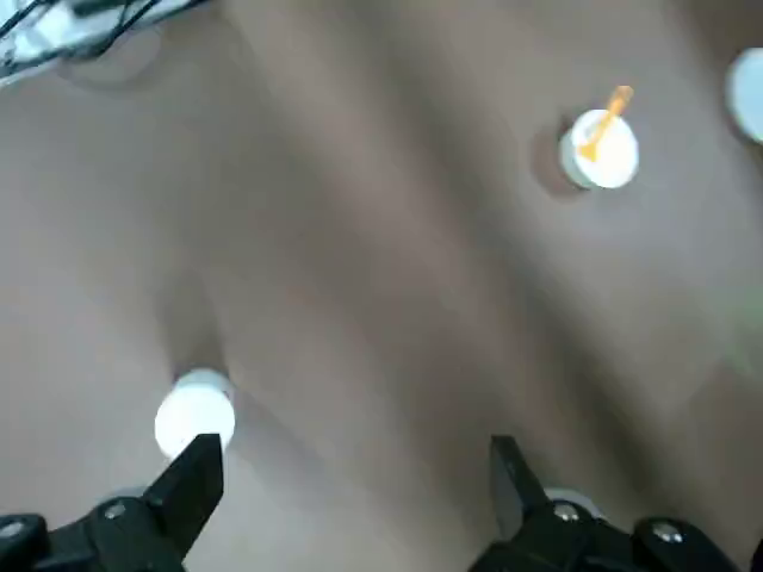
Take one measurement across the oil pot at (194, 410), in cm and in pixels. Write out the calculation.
Physical span ≈ 6.3 cm
Edge pixels: (155, 416), (234, 409)
Apparent span = sqrt((234 - 155)^2 + (416 - 409)^2) = 79 px
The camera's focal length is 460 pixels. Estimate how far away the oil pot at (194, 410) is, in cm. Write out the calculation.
Depth = focal length * physical span / apparent span = 460 * 6.3 / 79 = 36.7 cm
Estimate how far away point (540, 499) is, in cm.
10.6
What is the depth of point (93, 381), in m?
0.489
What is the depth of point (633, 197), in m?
0.782
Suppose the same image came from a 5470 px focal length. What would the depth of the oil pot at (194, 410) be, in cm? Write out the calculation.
Depth = focal length * physical span / apparent span = 5470 * 6.3 / 79 = 436.2 cm
